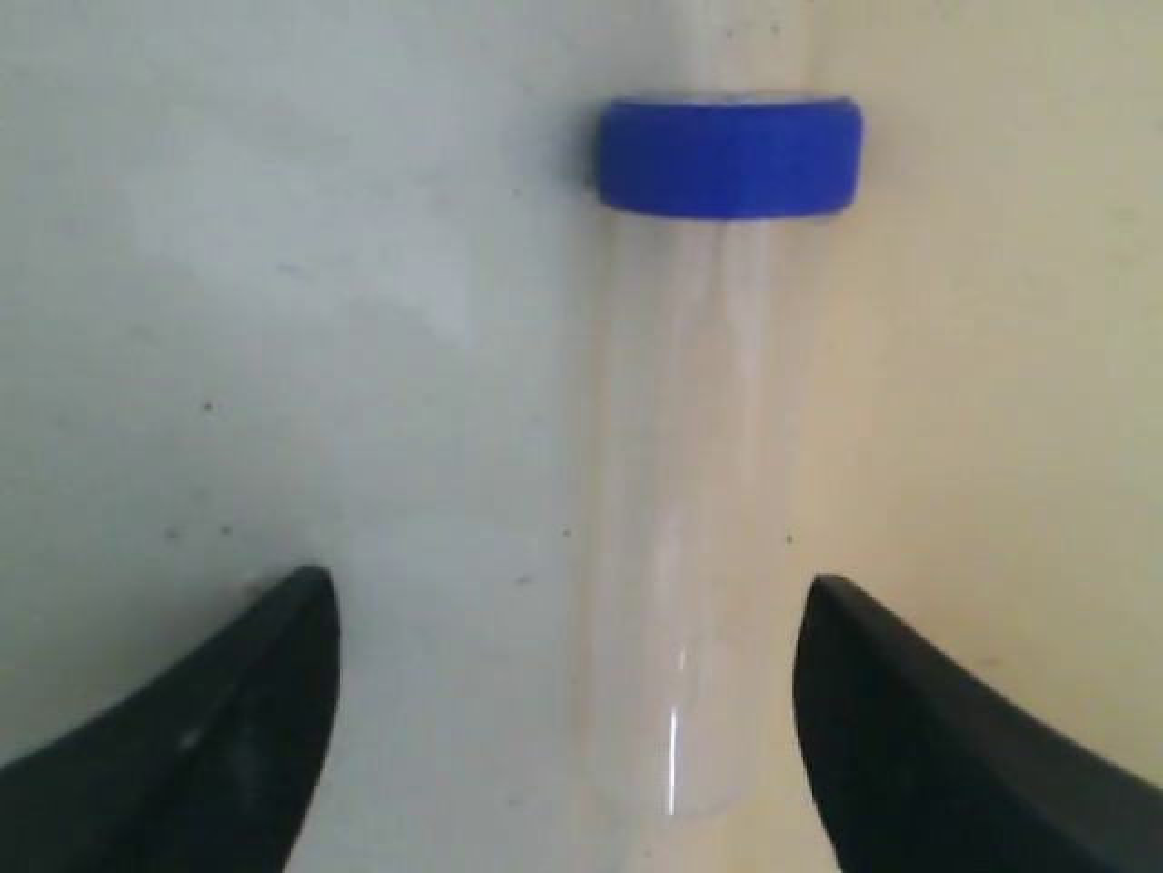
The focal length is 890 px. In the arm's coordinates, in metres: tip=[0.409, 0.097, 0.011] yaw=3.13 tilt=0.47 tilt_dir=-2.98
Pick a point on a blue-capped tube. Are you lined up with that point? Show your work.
Blue-capped tube: pixel (676, 511)
Where the gripper would land: (527, 585)
Error right in the picture ≈ 0.025 m
Error up in the picture ≈ 0.008 m
Picture right, in the arm's axes = (cos(yaw), sin(yaw)) = (cos(3.13), sin(3.13)) = (-1.000, 0.012)
Picture up, in the arm's axes = (-sin(yaw), cos(yaw)) = (-0.012, -1.000)
Move = error right × picture right + error up × picture up = 0.025 × (-1.000, 0.012) + 0.008 × (-0.012, -1.000) = (-0.025, -0.008) m
Goal = tip + move = (0.409, 0.097) + (-0.025, -0.008) = (0.384, 0.089) m
Distance to move = √((-0.025)² + (-0.008)²) = 0.026 m
Lined up (within 0.02 m)? 0.026 ≥ 0.02, so no
